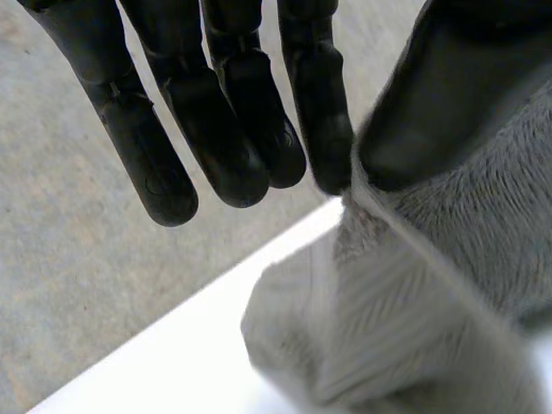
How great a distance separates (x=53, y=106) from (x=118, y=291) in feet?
0.82

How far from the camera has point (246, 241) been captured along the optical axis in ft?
2.00

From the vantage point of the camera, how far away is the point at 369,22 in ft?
2.25

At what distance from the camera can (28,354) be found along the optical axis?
0.52 meters

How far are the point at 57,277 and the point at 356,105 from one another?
497mm

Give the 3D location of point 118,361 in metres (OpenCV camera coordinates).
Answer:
(-0.189, 0.186, 0.501)

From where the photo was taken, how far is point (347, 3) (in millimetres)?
671

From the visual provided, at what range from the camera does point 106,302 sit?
548 mm

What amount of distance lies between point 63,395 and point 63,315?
9.4 cm

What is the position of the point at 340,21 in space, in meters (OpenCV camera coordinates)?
(0.103, -0.296, 0.666)

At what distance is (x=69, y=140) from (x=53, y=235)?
12.1 centimetres

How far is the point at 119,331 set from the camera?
0.55 metres

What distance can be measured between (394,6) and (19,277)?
0.69 metres

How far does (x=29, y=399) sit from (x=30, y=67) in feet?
1.35

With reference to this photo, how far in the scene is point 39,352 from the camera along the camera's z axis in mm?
523

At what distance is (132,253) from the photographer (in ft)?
1.83

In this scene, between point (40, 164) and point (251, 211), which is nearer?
point (40, 164)

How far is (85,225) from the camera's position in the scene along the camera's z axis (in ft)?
1.78

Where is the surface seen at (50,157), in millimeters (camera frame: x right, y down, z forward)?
(-282, -62, 532)
